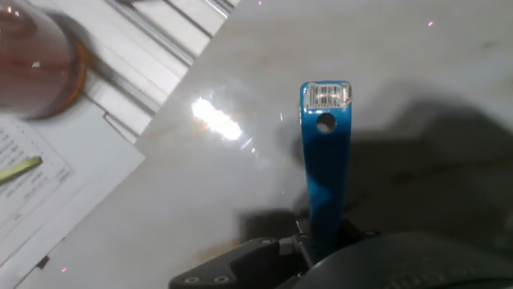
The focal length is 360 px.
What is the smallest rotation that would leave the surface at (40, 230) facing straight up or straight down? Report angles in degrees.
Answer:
1
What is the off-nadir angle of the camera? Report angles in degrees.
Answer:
1
